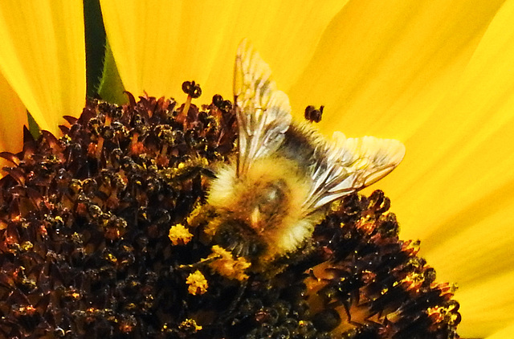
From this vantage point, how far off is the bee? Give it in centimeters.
8.6 centimetres
